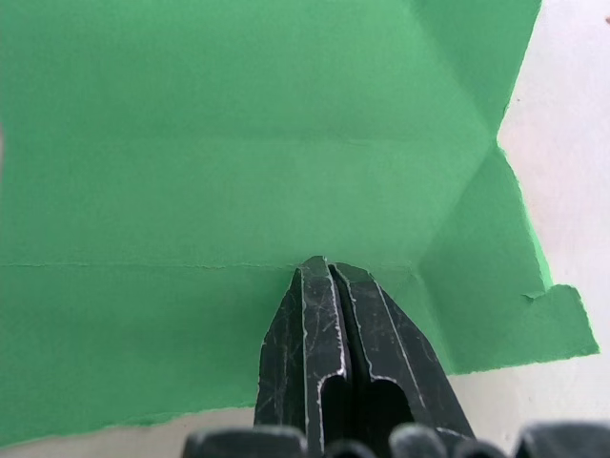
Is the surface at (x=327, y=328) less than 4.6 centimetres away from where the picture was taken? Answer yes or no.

no

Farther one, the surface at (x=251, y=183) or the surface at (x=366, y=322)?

the surface at (x=251, y=183)

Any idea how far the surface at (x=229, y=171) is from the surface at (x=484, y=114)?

around 9.0 centimetres

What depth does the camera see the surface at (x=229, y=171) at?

around 11.5 centimetres

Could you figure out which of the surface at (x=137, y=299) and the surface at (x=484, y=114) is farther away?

the surface at (x=484, y=114)

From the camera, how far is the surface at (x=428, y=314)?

around 11.1 centimetres

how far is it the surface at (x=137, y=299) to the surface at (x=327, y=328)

around 5.8 centimetres

